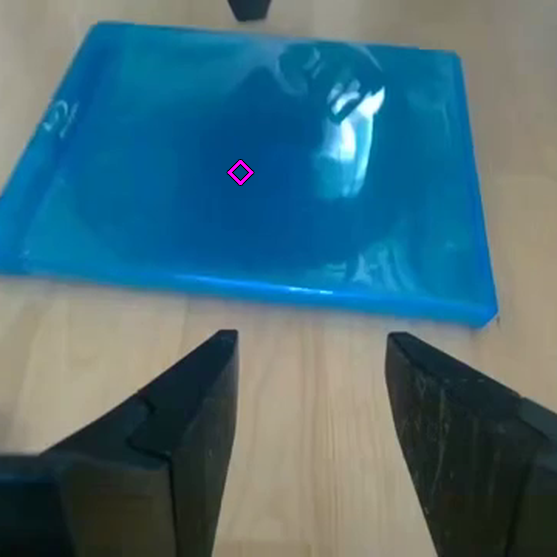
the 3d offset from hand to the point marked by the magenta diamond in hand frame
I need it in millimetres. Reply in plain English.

The gripper-frame move from the fingertips to the point marked by the magenta diamond is 23 mm to the left, 25 mm up and 106 mm forward.

